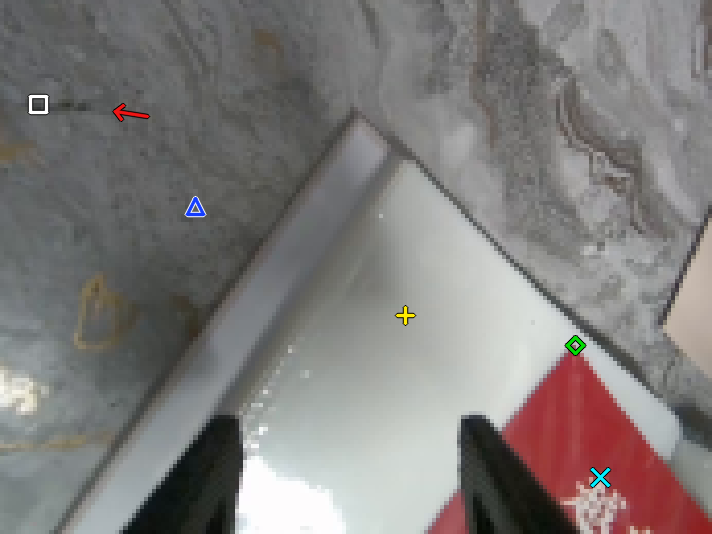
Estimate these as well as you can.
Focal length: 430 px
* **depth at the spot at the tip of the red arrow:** 96 mm
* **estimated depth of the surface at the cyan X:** 164 mm
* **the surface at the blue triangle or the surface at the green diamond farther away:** the surface at the green diamond
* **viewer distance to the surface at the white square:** 90 mm
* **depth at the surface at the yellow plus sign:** 128 mm
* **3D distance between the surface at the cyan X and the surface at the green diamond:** 45 mm
